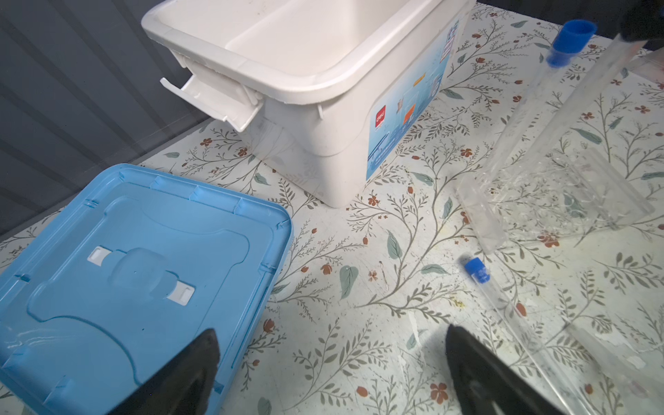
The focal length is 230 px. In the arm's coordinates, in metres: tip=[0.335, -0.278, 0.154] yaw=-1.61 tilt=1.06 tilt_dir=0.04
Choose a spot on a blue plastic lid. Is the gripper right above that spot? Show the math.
Blue plastic lid: at (137, 258)
Spot straight below the gripper: (352, 360)
Gap right in the image ≈ -0.256 m
Gap up in the image ≈ 0.101 m
Image right, in the arm's axes = (cos(yaw), sin(yaw)) = (cos(-1.61), sin(-1.61)) = (-0.039, -0.999)
Image up, in the arm's axes = (-sin(yaw), cos(yaw)) = (0.999, -0.039)
Move = gap right × image right + gap up × image up = -0.256 × (-0.039, -0.999) + 0.101 × (0.999, -0.039) = (0.111, 0.252) m
New position = tip + move = (0.335, -0.278) + (0.111, 0.252) = (0.446, -0.026) m
Length of the move = √(0.111² + 0.252²) = 0.275 m
Lined up (within 0.02 m)? 0.275 ≥ 0.02, so no
